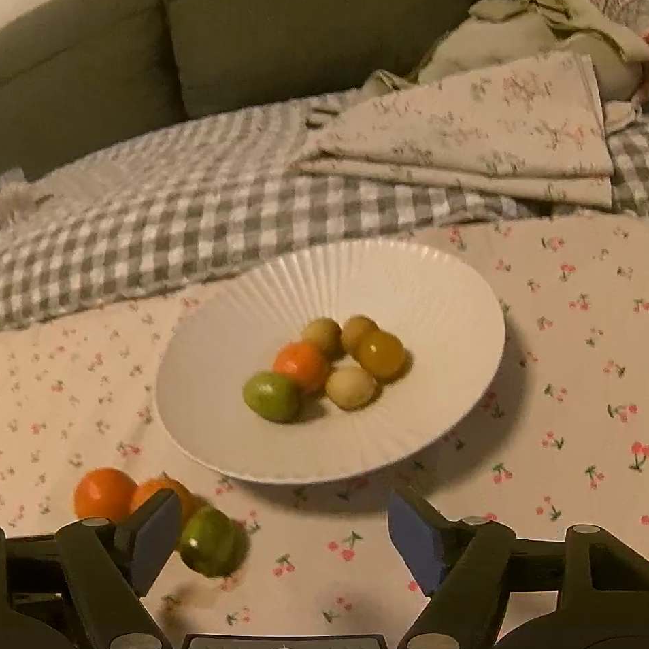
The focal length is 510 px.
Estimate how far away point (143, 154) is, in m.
0.76
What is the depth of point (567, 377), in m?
0.26
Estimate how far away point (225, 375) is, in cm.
33.2
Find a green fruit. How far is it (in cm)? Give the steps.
Pixel: (271, 394)
Endpoints: (243, 386), (301, 406)
Span in pixels = sqrt((301 - 243)^2 + (406 - 386)^2) = 61 px
True span ≈ 3.6 cm
Distance = focal length * true span / span in pixels = 510 * 3.6 / 61 = 30.1 cm
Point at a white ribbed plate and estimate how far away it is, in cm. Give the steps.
Pixel: (426, 296)
Endpoints: (156, 406), (503, 319)
Span in pixels = sqrt((503 - 156)^2 + (406 - 319)^2) = 358 px
True span ≈ 20.7 cm
Distance = focal length * true span / span in pixels = 510 * 20.7 / 358 = 29.5 cm
